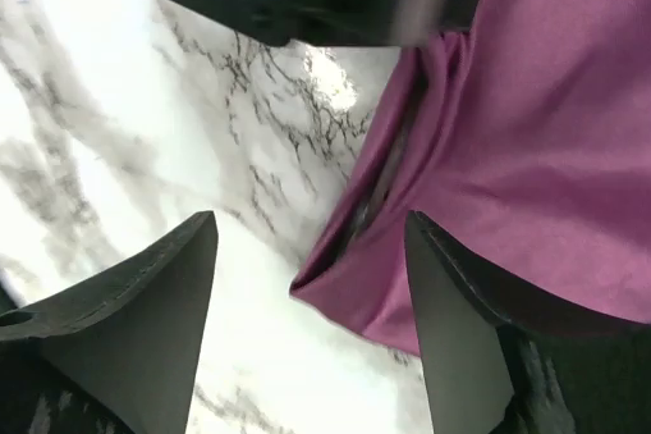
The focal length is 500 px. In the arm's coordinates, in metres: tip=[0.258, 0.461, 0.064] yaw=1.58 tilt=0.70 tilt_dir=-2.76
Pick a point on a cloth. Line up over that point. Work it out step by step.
Cloth: at (569, 147)
Going straight down, the gripper lands at: (346, 185)
Gap right in the picture: about 0.075 m
Gap up in the picture: about 0.018 m
Picture right, in the arm's axes = (cos(yaw), sin(yaw)) = (cos(1.58), sin(1.58)) = (-0.009, 1.000)
Picture up, in the arm's axes = (-sin(yaw), cos(yaw)) = (-1.000, -0.009)
Move = gap right * picture right + gap up * picture up = 0.075 * (-0.009, 1.000) + 0.018 * (-1.000, -0.009) = (-0.019, 0.075) m
Target = tip + move = (0.258, 0.461) + (-0.019, 0.075) = (0.239, 0.536) m
Distance to move = sqrt((-0.019)^2 + 0.075^2) = 0.077 m
Lined up already (within 0.02 m)? 0.077 >= 0.02, so no
